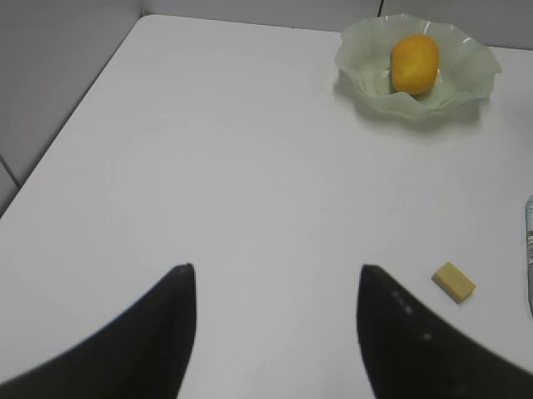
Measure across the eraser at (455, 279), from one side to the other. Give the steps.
Physical span ≈ 2.4 cm
Edge pixels: (444, 291), (462, 273)
Span in pixels = sqrt((462 - 444)^2 + (291 - 273)^2) = 25 px
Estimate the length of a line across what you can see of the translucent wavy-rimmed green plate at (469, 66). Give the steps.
Physical span ≈ 19.6 cm
Edge pixels: (338, 51), (492, 86)
Span in pixels = sqrt((492 - 338)^2 + (86 - 51)^2) = 158 px
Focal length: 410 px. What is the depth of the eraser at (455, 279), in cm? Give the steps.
Depth = focal length * physical span / span in pixels = 410 * 2.4 / 25 = 39.4 cm
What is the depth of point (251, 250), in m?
0.405
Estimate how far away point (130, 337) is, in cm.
8.0
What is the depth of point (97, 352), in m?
0.075
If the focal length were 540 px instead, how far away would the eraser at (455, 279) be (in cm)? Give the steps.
Depth = focal length * physical span / span in pixels = 540 * 2.4 / 25 = 51.8 cm
